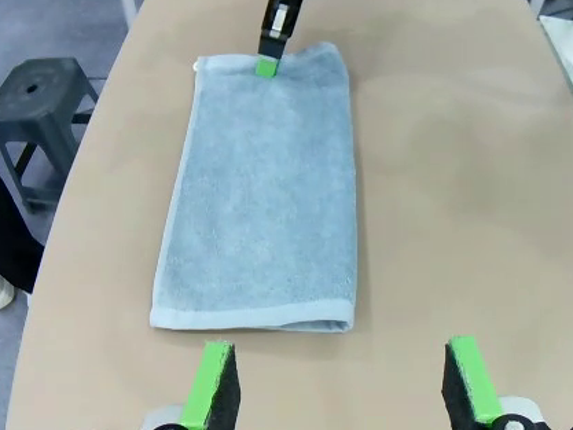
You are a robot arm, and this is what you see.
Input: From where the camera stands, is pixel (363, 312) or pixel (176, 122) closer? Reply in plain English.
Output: Pixel (363, 312) is the nearer one.
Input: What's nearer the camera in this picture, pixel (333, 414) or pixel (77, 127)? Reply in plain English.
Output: Pixel (333, 414) is closer.
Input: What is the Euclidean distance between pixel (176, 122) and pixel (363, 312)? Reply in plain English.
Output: About 295 mm apart.
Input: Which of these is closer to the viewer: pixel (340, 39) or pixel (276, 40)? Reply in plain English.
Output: Pixel (276, 40) is nearer the lens.
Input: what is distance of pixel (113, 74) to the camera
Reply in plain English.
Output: 599 mm from the camera.
